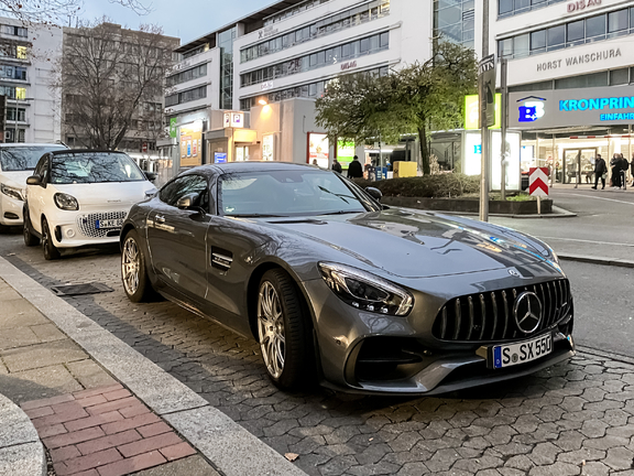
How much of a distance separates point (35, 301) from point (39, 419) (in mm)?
3212

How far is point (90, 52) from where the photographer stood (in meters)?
32.3

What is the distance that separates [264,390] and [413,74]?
24.1 metres

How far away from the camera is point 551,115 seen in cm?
3909

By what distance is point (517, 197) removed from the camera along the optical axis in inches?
784

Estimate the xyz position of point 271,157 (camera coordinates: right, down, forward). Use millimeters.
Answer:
(-2436, -4313, 33746)

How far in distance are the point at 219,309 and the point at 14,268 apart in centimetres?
517

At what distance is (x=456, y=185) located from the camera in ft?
71.1

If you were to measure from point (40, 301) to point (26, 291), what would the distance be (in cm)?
62

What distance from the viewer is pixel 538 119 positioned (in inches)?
1549

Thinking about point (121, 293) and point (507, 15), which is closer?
point (121, 293)

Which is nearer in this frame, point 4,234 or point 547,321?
point 547,321

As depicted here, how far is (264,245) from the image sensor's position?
3.99 metres

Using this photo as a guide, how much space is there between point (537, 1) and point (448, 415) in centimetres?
4329

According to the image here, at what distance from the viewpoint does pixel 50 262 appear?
31.1 ft

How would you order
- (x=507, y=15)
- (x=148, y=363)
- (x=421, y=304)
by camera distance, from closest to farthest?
(x=421, y=304)
(x=148, y=363)
(x=507, y=15)

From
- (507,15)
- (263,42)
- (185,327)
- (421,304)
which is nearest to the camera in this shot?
(421,304)

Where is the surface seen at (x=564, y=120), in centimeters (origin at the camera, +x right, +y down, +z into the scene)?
(1499, -711, 3843)

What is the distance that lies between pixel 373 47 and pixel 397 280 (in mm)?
56859

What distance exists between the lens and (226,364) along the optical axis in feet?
14.8

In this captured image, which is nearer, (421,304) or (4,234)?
(421,304)

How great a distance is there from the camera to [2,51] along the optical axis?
16782mm

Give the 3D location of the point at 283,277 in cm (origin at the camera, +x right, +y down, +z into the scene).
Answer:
(-20, 23, 374)
